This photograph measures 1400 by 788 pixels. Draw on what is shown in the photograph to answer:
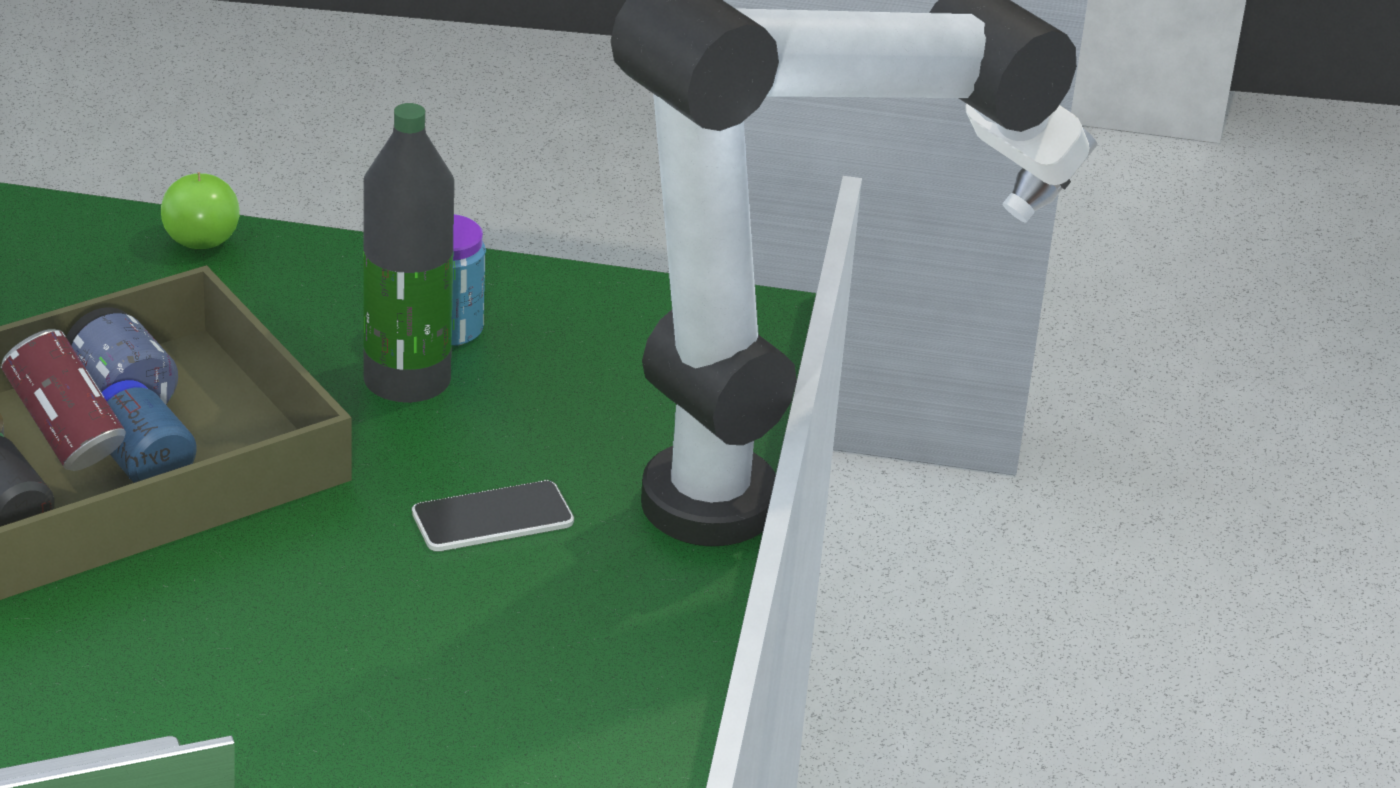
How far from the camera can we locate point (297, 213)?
16.102 ft

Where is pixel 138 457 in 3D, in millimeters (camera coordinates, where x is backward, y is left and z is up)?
(-2947, 528, -60)

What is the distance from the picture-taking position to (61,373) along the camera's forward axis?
292.1cm

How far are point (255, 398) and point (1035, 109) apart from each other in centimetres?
84.0

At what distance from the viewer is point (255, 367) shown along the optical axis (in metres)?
3.126

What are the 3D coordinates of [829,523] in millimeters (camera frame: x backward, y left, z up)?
(-4346, -179, -179)

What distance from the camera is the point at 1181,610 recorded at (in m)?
4.238

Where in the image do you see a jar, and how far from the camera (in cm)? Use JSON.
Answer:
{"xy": [122, 352], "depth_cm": 302.9}

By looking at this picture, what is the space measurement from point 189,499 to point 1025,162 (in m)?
0.849

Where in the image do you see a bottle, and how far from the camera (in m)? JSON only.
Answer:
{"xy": [408, 264], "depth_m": 3.040}

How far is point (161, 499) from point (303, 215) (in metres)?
2.045

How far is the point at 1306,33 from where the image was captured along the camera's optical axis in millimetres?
5334

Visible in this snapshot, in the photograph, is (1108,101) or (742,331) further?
(1108,101)

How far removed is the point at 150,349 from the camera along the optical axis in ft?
9.966

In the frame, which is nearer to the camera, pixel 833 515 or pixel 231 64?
pixel 833 515

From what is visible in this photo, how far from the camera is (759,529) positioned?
298.6cm

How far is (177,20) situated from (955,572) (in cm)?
188.6

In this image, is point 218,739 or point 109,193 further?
point 109,193

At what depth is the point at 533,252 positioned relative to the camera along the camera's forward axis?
15.940 ft
